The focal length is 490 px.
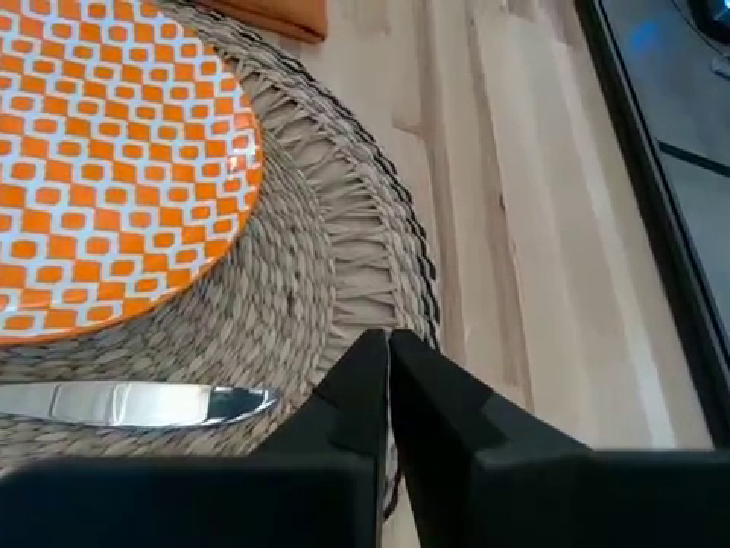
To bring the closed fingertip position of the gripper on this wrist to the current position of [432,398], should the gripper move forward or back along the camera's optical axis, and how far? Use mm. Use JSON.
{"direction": "back", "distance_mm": 36}

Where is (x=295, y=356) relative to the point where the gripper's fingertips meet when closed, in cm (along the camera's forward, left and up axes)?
(13.4, 3.9, -2.2)

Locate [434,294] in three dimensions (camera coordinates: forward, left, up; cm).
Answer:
(29.4, -4.0, -1.2)

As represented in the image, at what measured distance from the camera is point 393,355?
0.093 m

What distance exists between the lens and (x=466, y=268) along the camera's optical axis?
1.047ft

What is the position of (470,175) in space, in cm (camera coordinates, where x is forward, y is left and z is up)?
(36.0, -7.5, 7.0)

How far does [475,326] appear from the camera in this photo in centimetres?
30.2

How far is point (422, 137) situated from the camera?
1.178 feet

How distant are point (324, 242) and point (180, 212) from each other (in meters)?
0.081

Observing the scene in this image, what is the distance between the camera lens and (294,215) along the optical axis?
0.281 meters

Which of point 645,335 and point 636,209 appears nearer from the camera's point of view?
point 645,335

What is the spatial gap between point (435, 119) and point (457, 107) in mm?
29

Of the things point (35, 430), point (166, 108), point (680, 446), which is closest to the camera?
point (35, 430)

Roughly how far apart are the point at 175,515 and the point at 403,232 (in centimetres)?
27.8

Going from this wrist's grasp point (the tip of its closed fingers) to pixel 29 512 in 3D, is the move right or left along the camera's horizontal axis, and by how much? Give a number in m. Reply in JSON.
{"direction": "left", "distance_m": 0.028}

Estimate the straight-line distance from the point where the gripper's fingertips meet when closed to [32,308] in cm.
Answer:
15.8

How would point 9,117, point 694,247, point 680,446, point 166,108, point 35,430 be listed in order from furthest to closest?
point 694,247 → point 680,446 → point 166,108 → point 9,117 → point 35,430

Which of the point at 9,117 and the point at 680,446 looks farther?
the point at 680,446

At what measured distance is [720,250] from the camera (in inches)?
85.05

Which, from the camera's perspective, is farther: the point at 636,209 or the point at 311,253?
the point at 636,209

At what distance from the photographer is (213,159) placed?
0.254 meters

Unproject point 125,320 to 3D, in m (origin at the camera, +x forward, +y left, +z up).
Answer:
(0.197, 0.098, -0.019)

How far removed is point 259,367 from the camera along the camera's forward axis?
0.234 meters

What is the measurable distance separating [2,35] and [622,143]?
0.467m

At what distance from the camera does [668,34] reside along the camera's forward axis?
2.948m

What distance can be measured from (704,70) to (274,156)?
3.479m
